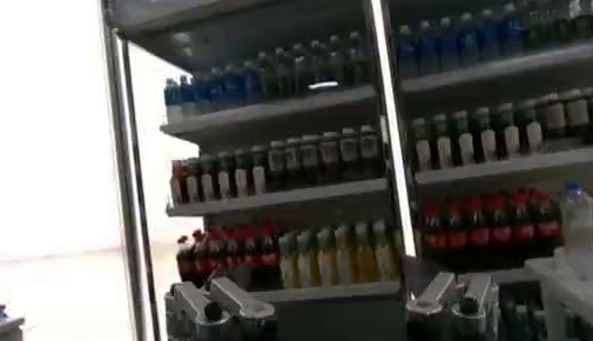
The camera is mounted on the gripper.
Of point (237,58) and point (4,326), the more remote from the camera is point (237,58).
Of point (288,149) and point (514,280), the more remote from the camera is point (288,149).
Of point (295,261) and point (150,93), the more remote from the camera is point (150,93).
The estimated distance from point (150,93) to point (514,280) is 2.10m.
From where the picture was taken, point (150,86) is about 2.36m away.
